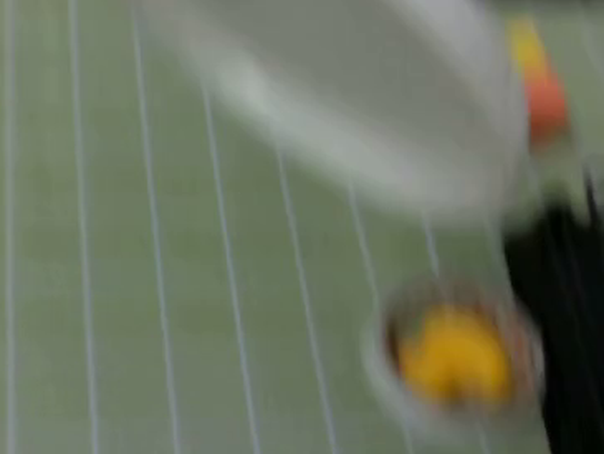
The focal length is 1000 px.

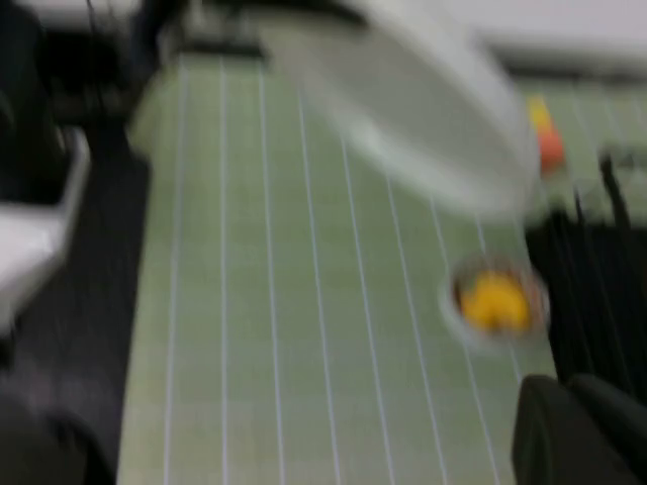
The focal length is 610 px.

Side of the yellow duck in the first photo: right.
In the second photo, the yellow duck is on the right.
